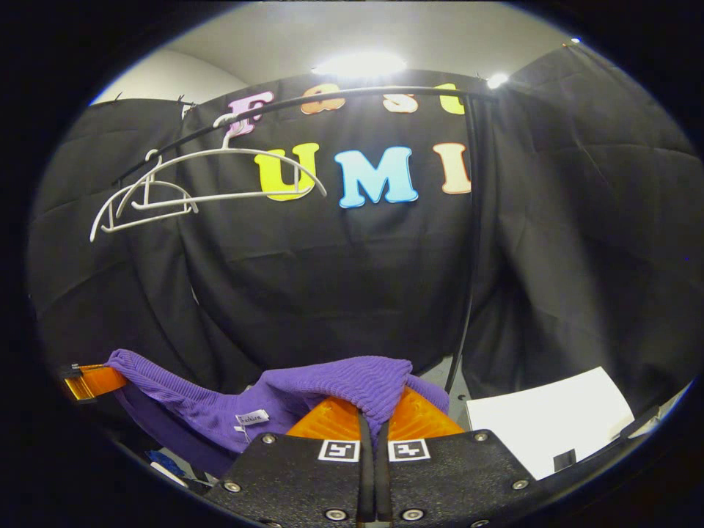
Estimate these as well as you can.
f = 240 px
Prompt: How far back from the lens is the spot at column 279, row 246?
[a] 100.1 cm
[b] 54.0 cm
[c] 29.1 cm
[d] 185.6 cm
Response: a

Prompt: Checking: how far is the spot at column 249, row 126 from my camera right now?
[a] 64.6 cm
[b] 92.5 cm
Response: b

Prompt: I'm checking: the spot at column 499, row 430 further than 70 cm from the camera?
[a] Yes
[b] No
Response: b

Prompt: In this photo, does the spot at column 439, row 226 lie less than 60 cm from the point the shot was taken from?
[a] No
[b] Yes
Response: a

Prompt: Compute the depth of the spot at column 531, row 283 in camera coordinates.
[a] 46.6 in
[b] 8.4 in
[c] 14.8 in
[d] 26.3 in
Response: d

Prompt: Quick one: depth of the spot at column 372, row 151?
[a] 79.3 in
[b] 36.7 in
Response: b

